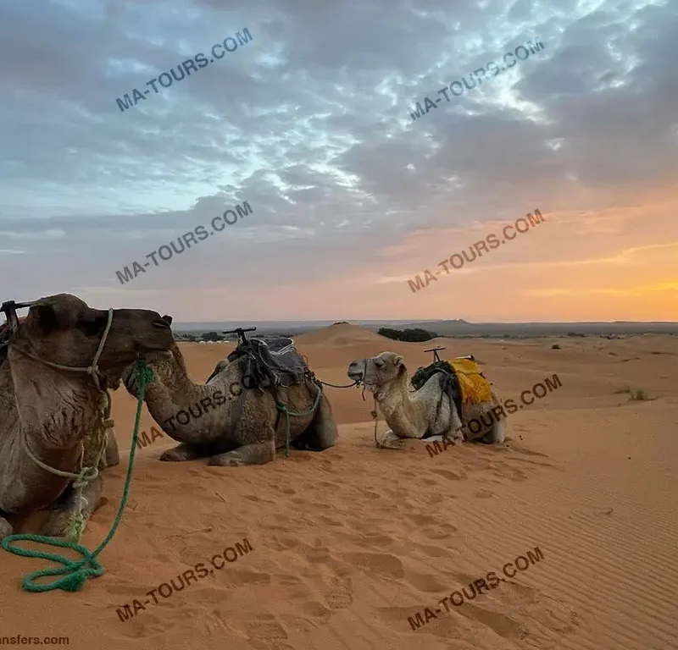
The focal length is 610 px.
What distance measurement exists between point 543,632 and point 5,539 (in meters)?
3.08

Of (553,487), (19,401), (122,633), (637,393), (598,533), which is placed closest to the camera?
(122,633)

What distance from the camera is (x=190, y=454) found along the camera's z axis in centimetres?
677

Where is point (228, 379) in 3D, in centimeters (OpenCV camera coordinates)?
(-127, 63, 698)

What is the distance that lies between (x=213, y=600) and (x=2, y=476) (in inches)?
61.6

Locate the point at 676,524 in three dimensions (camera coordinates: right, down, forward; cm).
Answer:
(304, 180, 547)

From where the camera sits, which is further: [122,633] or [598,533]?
[598,533]

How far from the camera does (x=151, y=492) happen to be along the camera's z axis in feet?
17.4

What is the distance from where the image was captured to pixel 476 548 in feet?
14.6

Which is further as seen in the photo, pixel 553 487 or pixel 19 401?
pixel 553 487

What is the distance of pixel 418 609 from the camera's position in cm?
334

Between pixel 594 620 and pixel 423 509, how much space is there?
192 cm

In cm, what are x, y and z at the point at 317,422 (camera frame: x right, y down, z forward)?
(-28, 127, 786)

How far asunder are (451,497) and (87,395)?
142 inches

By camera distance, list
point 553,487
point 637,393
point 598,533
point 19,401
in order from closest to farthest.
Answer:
point 19,401 < point 598,533 < point 553,487 < point 637,393

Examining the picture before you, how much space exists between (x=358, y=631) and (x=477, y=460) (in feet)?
15.9

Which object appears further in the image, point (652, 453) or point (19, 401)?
point (652, 453)

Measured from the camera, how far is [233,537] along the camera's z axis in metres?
4.30

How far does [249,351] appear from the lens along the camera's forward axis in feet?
24.0

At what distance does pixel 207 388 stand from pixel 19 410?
10.8ft

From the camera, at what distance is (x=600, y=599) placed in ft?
12.4

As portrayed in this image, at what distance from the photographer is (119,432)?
11.5 m

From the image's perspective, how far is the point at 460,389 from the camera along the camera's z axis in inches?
346
